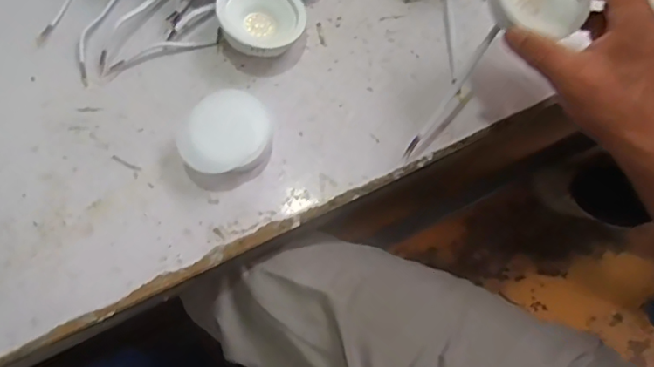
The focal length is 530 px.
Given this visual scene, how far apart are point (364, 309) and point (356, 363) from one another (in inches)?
1.77

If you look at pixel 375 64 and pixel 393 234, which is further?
pixel 393 234

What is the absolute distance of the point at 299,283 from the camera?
16.98 inches

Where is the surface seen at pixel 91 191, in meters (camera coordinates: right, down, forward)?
(-0.191, 0.007, 0.424)

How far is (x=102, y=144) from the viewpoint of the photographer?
1.425ft

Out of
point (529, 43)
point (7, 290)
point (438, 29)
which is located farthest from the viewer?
point (438, 29)

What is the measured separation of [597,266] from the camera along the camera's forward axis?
3.804ft

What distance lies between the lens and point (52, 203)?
1.380 ft

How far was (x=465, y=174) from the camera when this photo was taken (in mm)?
1111

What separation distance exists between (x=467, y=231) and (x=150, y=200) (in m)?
0.845

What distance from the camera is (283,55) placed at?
45.6 centimetres

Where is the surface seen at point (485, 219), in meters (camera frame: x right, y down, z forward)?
(0.332, 0.077, 1.141)

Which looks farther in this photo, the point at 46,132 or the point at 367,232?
the point at 367,232

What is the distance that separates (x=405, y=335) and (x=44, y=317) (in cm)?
28.1

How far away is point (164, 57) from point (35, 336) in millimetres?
245

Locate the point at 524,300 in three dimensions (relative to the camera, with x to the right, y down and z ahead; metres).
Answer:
(0.415, 0.248, 1.142)

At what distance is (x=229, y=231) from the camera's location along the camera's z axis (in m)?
0.415

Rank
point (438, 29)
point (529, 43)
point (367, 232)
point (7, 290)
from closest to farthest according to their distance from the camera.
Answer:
point (529, 43) → point (7, 290) → point (438, 29) → point (367, 232)

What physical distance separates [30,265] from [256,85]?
0.231 metres

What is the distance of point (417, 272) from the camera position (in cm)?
46.4

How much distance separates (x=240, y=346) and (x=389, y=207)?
2.182 feet

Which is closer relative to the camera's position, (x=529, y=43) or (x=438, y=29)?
(x=529, y=43)

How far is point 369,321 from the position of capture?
1.395ft
